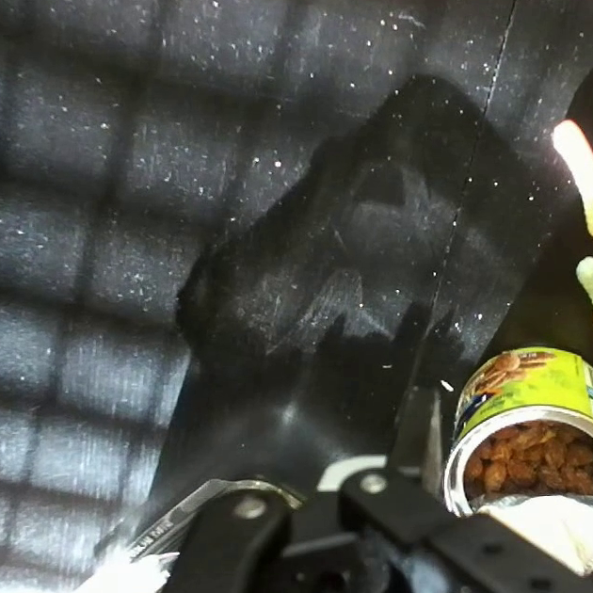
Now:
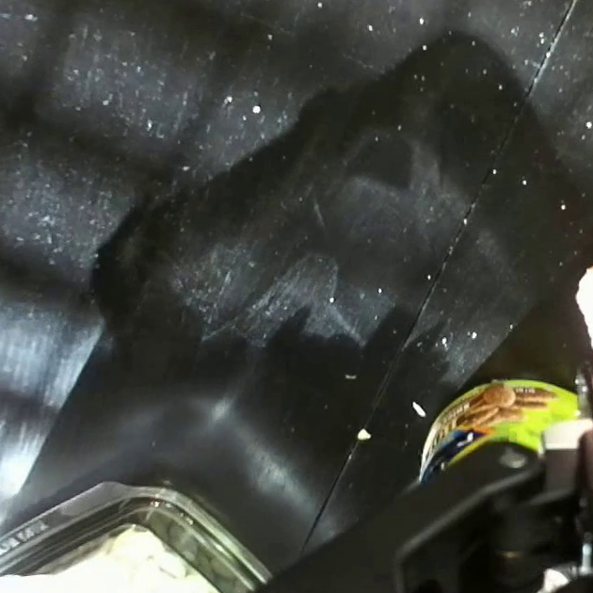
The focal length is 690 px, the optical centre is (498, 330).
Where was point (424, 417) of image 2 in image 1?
[453, 391]
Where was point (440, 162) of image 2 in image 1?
[426, 179]
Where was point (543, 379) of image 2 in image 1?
[543, 344]
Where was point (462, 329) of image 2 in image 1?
[469, 313]
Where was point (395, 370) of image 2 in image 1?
[422, 355]
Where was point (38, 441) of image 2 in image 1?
[155, 455]
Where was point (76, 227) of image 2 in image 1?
[159, 279]
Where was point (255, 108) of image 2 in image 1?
[277, 163]
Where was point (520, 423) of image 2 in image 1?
[523, 380]
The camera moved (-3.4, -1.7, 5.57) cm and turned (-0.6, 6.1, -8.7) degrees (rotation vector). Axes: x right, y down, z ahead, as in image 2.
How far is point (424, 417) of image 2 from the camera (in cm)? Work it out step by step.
In image 1: (453, 391)
Lens distortion: small
Without the rotation = (453, 391) rotated by (0.6, -6.1, 8.7) degrees = (370, 371)
Shift in x = 370 - 424 = -54 px
Pixels from centre = 370 - 498 = -128 px
Depth = (focal length × move right - pixels from centre × move ahead) / shift = (690 × (-3.4) - (-128) × 5.57) / (-54) = (-2346 - (-712.96)) / (-54) = -1633.04 / (-54) = 30.2 cm
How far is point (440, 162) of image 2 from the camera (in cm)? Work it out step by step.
In image 1: (426, 179)
Lens distortion: small
Without the rotation = (426, 179) rotated by (0.6, -6.1, 8.7) degrees = (375, 154)
Shift in x = 375 - 440 = -65 px
Pixels from centre = 375 - 498 = -123 px
Depth = (focal length × move right - pixels from centre × move ahead) / shift = (690 × (-3.4) - (-123) × 5.57) / (-65) = (-2346 - (-685.11)) / (-65) = -1660.89 / (-65) = 25.6 cm
